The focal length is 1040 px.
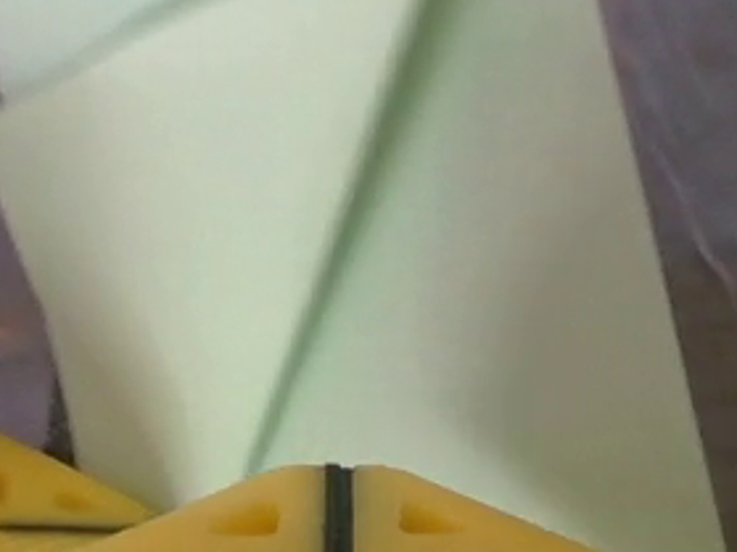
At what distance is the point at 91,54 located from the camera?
13.5cm

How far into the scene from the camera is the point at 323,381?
119mm

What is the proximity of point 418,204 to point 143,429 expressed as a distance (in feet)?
0.198

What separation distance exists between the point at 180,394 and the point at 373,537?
0.209ft

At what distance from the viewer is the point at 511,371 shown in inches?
4.01

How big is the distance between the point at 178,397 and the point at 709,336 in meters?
0.074

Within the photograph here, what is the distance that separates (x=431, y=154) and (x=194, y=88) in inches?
1.41

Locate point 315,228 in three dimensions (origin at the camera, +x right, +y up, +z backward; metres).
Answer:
(-0.006, 0.005, -0.115)

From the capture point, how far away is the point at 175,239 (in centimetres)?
13.1

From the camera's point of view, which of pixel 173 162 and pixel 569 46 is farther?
pixel 173 162

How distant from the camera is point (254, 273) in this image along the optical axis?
12.3cm

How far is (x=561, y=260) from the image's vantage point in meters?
0.095

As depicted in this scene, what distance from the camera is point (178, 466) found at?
0.462 feet

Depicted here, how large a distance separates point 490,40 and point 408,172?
17 millimetres

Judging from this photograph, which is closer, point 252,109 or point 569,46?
point 569,46

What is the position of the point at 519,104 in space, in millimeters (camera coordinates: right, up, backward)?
(14, 16, -94)

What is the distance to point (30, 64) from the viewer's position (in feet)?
0.477

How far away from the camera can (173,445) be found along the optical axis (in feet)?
0.462

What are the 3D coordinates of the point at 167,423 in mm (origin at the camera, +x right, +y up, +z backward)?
(-27, -19, -141)

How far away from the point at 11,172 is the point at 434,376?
0.261 ft
